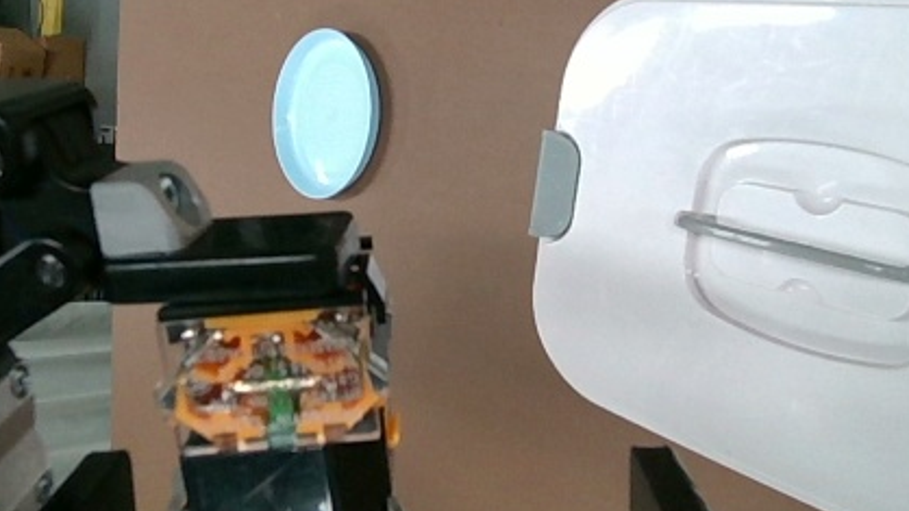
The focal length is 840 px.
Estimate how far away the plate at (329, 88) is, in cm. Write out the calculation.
True size ≈ 18.1 cm
Edge pixels: (326, 29), (326, 196)
Size in the image = 196 - 29 = 167 px
Distance from the camera = focal length * true size / size in the image = 840 * 18.1 / 167 = 91.0 cm
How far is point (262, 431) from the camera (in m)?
0.156
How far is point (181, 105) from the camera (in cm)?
120.0
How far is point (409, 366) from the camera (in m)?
0.831
